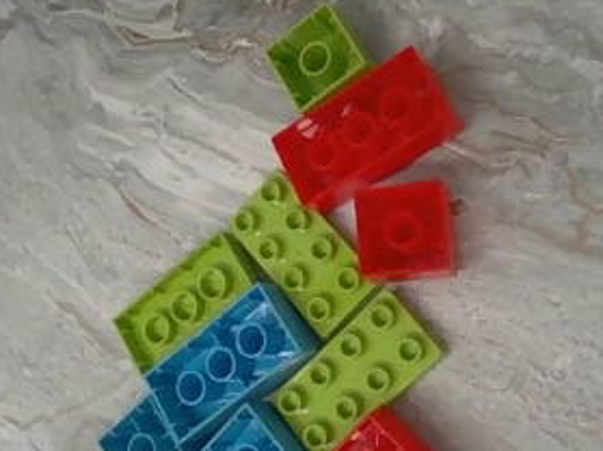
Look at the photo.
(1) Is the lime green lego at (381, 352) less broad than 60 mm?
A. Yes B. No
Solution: A
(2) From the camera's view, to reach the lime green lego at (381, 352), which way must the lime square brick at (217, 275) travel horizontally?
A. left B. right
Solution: B
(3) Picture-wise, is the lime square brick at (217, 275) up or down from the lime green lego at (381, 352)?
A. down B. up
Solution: B
